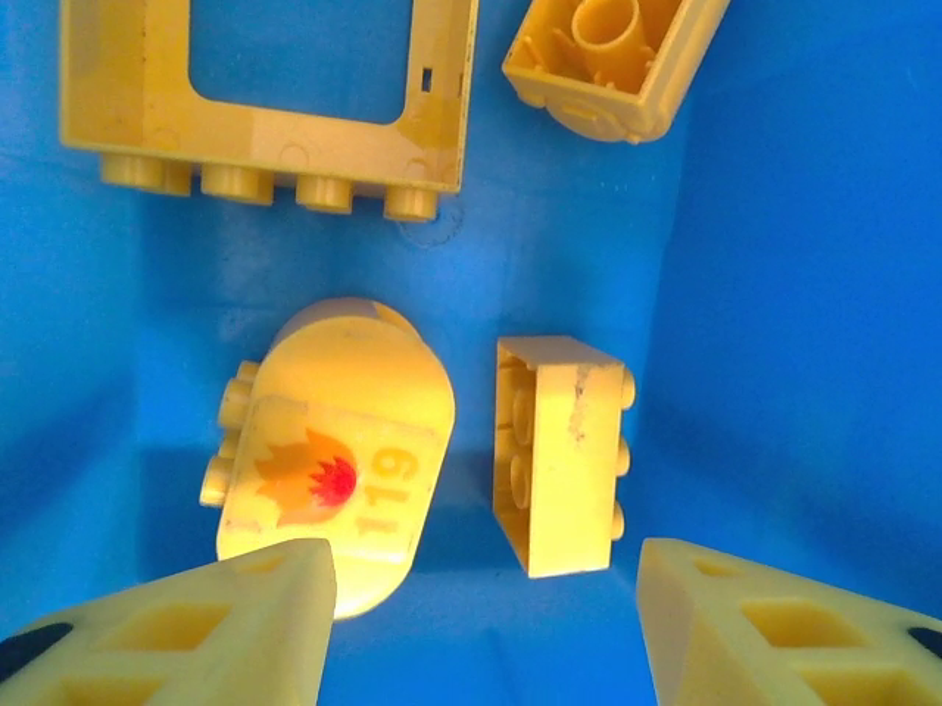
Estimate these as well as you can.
Question: Hit the blue container at (751, 256) from its left side, as seen in the image: would it move toward the picture's middle?
Answer: No.

Question: If this photo were printed as a transparency, would the blue container at (751, 256) appear on the right or left when viewed face-down?
Answer: Left.

